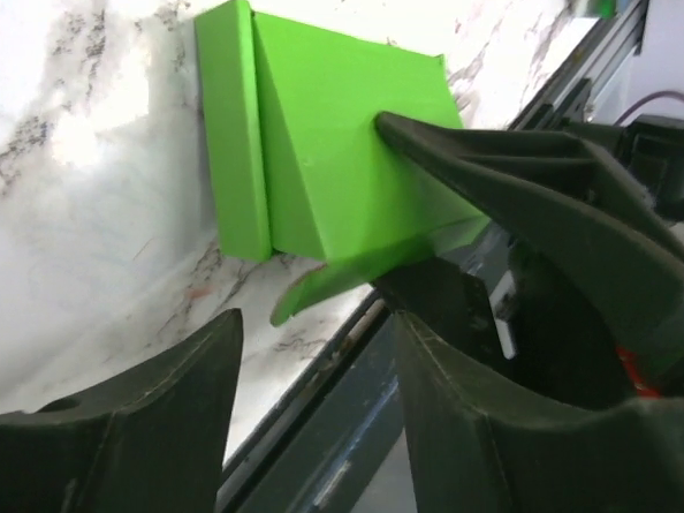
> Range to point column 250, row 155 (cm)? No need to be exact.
14
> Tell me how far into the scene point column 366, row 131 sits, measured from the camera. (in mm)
169
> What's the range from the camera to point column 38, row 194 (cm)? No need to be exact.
13
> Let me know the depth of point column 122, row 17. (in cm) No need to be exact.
13
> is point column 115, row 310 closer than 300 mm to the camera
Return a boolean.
True
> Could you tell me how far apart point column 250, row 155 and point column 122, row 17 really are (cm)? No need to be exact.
5
